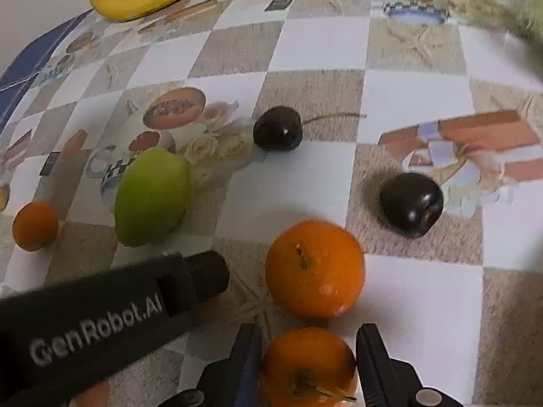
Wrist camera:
Question: The small green fruit @ (156,188) or the dark fruit @ (411,200): which one is farther away from the camera?
Answer: the small green fruit

Question: I'm curious how wide the dark fruit @ (411,200) is.
Answer: 0.027 meters

